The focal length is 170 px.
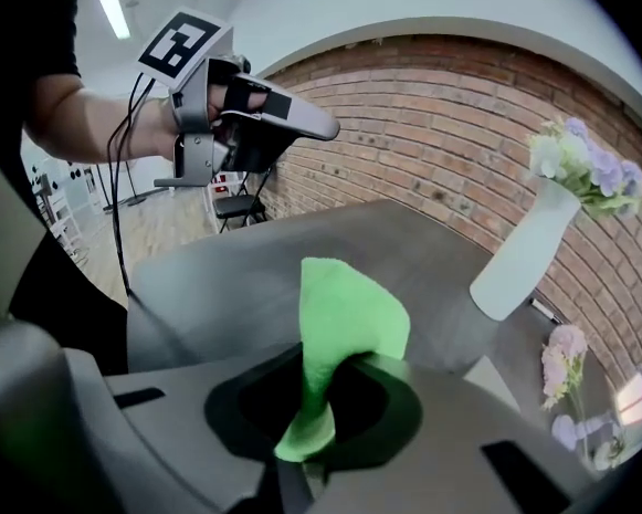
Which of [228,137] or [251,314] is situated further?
[251,314]

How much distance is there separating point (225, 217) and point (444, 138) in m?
1.324

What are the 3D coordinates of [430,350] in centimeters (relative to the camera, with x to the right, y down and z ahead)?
(13.3, 11.2, 16.4)

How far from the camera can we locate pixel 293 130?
128mm

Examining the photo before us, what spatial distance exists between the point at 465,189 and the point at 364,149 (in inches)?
17.46

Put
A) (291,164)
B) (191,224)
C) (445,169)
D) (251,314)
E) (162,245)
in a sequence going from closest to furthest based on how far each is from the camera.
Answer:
1. (251,314)
2. (445,169)
3. (291,164)
4. (162,245)
5. (191,224)

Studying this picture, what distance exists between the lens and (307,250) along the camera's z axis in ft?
0.941

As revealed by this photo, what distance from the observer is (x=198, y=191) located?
2650mm

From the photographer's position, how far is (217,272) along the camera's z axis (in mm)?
215

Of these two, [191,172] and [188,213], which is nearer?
[191,172]

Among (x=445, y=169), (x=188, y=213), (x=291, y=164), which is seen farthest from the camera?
(x=188, y=213)

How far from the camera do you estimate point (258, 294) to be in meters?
0.198

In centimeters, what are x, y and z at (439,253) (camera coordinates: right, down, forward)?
(28.1, -1.0, 35.0)

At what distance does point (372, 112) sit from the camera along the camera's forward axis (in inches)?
21.98

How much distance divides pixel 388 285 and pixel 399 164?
0.558 m

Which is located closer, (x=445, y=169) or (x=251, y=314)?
(x=251, y=314)

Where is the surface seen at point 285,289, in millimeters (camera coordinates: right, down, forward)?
(-46, 42, 213)

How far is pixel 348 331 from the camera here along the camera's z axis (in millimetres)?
89

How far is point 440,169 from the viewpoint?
0.467 m

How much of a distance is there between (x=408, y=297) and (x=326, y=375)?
0.625ft

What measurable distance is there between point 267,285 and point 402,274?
219 mm

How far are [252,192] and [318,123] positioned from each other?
1.744 meters

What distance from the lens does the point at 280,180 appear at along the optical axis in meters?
1.250
